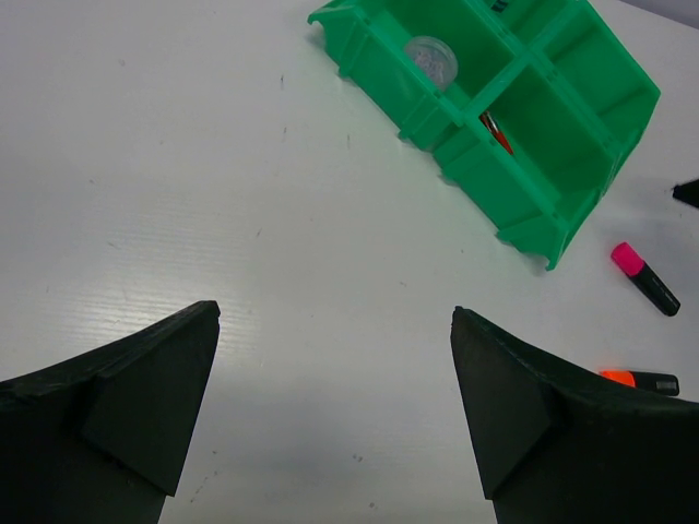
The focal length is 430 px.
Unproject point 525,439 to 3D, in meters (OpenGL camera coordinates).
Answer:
(0.035, -0.035, -0.085)

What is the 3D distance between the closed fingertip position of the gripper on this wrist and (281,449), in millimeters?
244

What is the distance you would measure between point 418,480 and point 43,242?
36.6 cm

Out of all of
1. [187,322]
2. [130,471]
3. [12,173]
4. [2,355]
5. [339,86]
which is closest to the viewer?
[130,471]

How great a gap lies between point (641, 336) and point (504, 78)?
336 mm

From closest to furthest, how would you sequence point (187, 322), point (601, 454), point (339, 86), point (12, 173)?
point (601, 454) < point (187, 322) < point (12, 173) < point (339, 86)

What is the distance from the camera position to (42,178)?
1.103 ft

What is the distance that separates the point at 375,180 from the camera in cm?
42.8

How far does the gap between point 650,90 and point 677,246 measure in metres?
0.203

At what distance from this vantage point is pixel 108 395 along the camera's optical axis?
0.083 metres

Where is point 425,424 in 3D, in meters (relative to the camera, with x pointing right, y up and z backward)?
(0.069, -0.144, -0.390)

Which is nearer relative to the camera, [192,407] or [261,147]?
[192,407]

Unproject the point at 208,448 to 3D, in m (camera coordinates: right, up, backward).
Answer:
(-0.110, -0.142, -0.332)

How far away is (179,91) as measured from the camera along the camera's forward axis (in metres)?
0.386

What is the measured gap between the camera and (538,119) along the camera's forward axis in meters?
0.449

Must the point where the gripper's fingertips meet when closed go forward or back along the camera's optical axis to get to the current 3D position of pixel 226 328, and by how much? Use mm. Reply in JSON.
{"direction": "forward", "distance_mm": 206}

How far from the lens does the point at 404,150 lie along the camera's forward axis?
0.446 metres

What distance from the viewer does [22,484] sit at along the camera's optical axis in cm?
6.4

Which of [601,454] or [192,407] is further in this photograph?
[192,407]

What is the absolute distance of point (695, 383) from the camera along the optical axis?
1.641 feet

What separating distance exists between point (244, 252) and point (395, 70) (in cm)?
21.4

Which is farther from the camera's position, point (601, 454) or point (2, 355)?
point (2, 355)

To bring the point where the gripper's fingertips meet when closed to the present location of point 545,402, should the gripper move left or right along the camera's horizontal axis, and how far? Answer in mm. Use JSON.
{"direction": "right", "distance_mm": 41}

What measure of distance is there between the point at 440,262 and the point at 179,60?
0.312 meters

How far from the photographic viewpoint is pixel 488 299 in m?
0.439

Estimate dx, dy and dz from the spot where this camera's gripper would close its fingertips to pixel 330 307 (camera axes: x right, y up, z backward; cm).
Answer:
(-1.1, -2.1, -23.7)

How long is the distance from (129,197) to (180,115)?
8.8 centimetres
